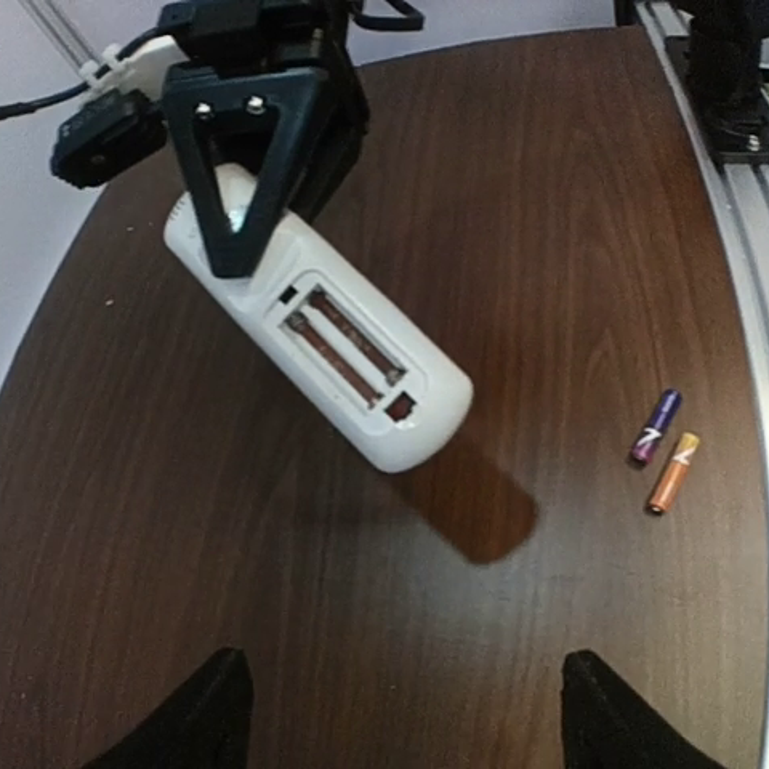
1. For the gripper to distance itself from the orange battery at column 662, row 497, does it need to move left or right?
left
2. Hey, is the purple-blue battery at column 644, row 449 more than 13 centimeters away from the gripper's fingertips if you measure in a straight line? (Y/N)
Y
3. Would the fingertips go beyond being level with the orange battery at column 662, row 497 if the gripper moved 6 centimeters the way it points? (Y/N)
N
